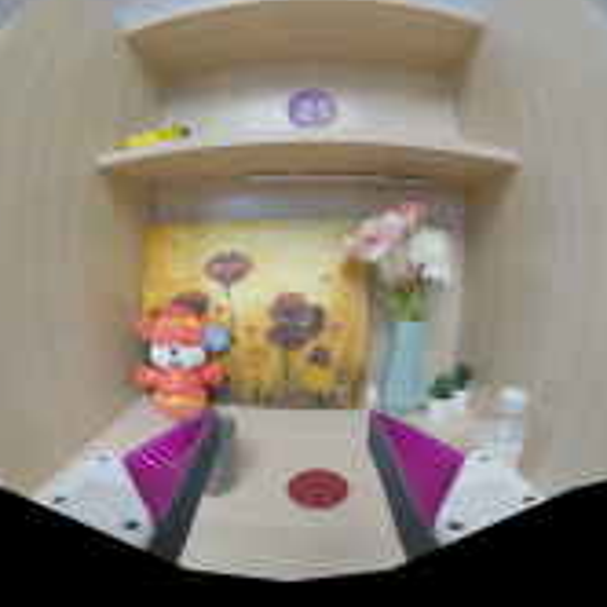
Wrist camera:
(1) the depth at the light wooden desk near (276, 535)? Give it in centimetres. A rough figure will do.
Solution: 32 centimetres
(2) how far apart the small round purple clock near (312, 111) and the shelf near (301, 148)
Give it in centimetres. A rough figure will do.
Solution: 26 centimetres
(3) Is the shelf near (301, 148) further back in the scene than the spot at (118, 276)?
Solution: no
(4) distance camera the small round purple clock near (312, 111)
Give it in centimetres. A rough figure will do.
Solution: 65 centimetres
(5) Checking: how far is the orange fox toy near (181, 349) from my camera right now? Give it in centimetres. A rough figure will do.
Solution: 56 centimetres
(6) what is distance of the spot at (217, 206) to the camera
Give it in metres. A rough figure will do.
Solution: 0.70 metres
